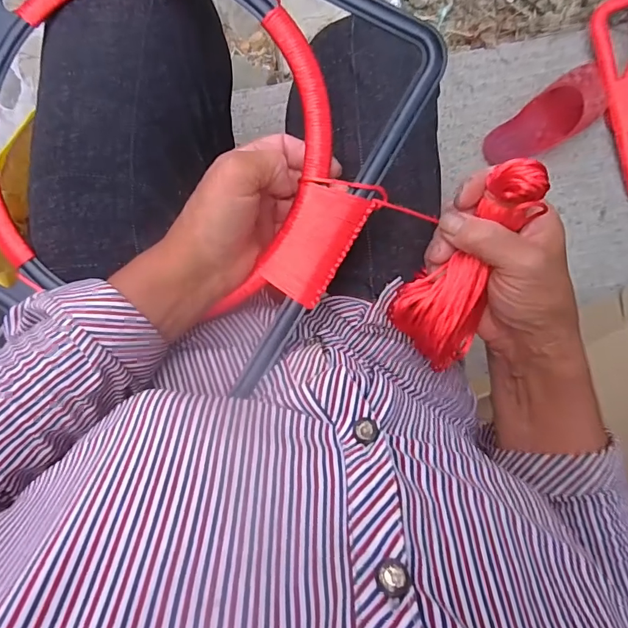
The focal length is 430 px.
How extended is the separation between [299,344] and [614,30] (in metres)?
0.822

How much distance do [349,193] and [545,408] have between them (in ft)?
0.656

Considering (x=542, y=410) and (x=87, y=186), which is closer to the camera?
(x=87, y=186)

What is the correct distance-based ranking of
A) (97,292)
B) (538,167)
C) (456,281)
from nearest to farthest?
1. (97,292)
2. (538,167)
3. (456,281)

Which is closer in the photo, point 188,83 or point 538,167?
point 538,167

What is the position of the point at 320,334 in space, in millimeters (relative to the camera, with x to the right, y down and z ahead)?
(2, 13, 341)

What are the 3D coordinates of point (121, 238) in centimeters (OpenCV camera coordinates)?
(-14.7, -5.8, 30.7)

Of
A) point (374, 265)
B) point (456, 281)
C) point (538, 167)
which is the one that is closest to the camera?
point (538, 167)

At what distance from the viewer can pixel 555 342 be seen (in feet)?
1.015

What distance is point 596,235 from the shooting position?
2.602 feet

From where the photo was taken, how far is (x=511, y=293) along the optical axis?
0.972ft

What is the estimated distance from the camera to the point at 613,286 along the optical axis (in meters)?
0.806

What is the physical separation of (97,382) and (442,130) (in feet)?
2.287

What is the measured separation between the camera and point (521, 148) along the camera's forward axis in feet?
2.465

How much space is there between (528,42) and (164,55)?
672 millimetres

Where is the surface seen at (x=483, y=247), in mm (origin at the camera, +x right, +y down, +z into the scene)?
(104, -44, 289)

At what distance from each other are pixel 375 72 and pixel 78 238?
28.6 cm

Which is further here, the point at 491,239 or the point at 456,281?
the point at 456,281

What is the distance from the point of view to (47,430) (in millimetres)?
245

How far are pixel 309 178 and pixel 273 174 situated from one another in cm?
4.5

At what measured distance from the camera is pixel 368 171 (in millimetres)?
301

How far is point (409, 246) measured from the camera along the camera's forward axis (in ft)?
1.202

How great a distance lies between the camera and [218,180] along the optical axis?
0.244 meters
